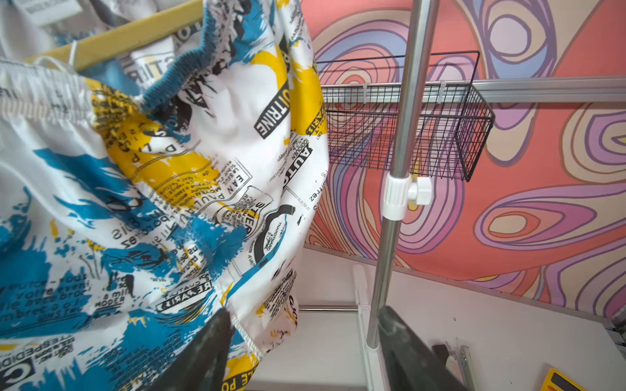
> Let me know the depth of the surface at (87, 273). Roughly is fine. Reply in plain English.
I'd estimate 17 cm.
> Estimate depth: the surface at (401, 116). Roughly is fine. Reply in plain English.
Estimated at 21 cm.
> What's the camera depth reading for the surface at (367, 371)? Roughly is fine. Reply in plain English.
Depth: 42 cm.
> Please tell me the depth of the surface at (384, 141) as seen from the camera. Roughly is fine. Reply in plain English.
The surface at (384, 141) sits about 52 cm away.
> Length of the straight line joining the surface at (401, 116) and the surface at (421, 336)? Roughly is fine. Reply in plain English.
It's about 49 cm.
